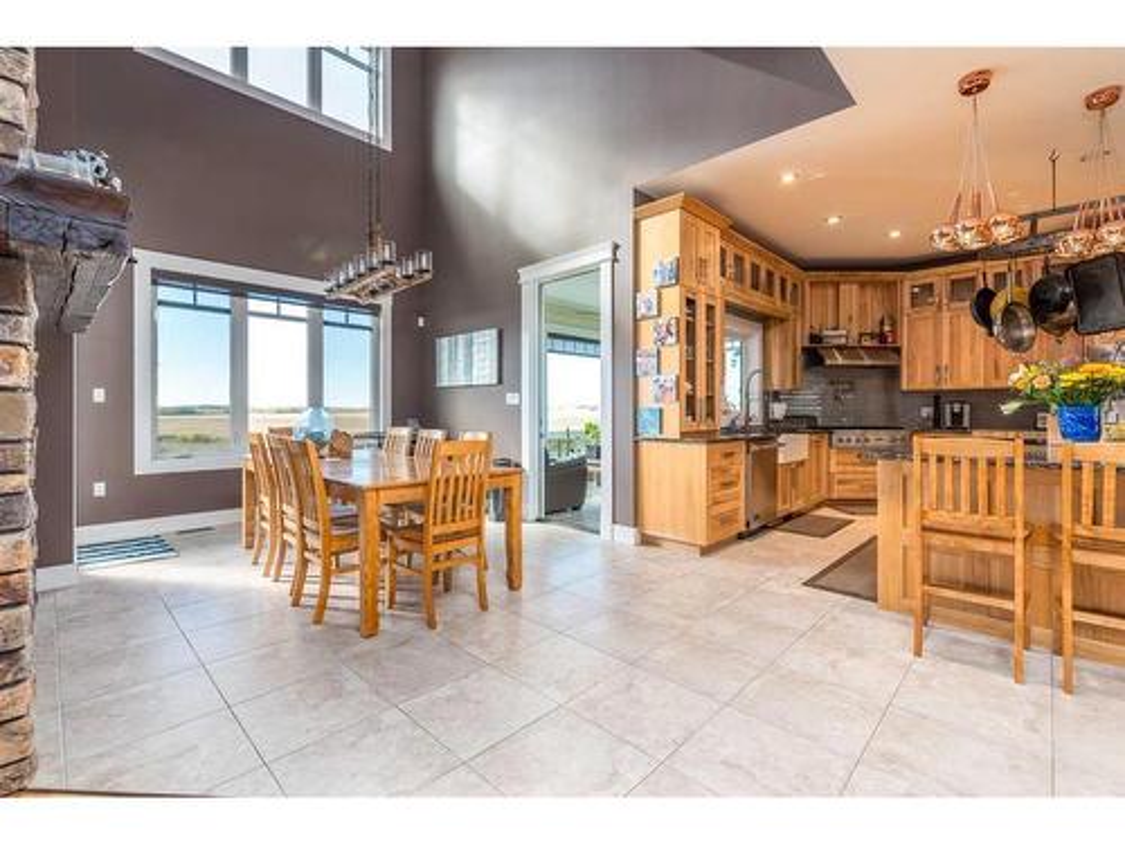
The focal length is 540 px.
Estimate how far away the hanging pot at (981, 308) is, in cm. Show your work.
Opposite edges: (991, 287), (987, 334)
Physical span ~ 34.4 cm
Span in pixels = sqrt((991 - 987)**2 + (334 - 287)**2) = 47 px
Distance = focal length * physical span / span in pixels = 540 * 34.4 / 47 = 395.2 cm
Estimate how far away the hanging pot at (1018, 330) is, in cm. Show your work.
Opposite edges: (1015, 301), (1015, 354)
Physical span ~ 37.4 cm
Span in pixels = 354 - 301 = 53 px
Distance = focal length * physical span / span in pixels = 540 * 37.4 / 53 = 381.1 cm
